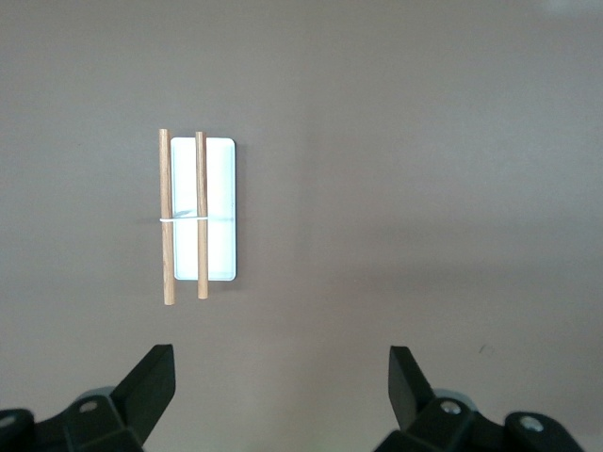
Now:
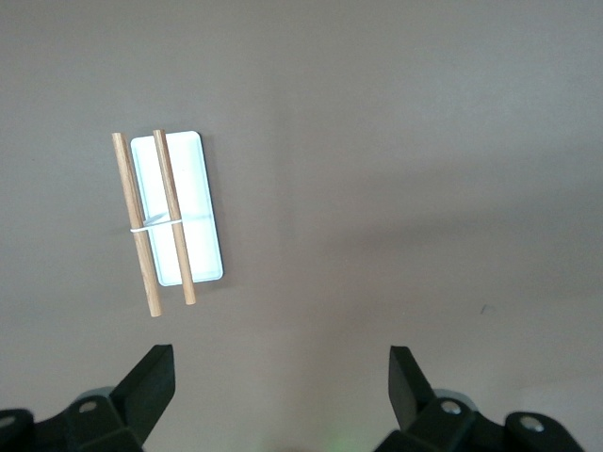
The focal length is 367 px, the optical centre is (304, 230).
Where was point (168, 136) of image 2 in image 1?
[207, 139]
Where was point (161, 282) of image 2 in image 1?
[176, 276]
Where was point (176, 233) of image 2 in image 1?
[201, 228]
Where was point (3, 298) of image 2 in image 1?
[28, 268]
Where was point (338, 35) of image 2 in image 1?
[376, 69]
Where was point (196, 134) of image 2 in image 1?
[232, 141]
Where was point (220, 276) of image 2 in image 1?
[232, 278]
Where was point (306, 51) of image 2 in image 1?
[344, 80]
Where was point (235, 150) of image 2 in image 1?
[265, 161]
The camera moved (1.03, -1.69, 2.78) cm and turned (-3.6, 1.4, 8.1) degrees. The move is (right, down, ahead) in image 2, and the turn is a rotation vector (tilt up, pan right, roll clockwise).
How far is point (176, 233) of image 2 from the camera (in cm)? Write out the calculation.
In image 1: (201, 228)
Lens distortion: small
Without the rotation = (201, 228) rotated by (3.6, -1.4, -8.1) degrees = (190, 220)
Shift in x = 190 - 176 = 14 px
Pixels from centre = 190 - 304 = -114 px
Depth = (focal length * move right - pixels from centre * move ahead) / shift = (367 * 1.03 - (-114) * 2.78) / 14 = (378.01 - (-316.92)) / 14 = 694.93 / 14 = 49.6 cm
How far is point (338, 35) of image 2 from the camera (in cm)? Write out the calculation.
In image 1: (376, 69)
Lens distortion: small
Without the rotation = (376, 69) rotated by (3.6, -1.4, -8.1) degrees = (343, 33)
Shift in x = 343 - 338 = 5 px, too small to triangulate
Depth ≈ 55.1 cm
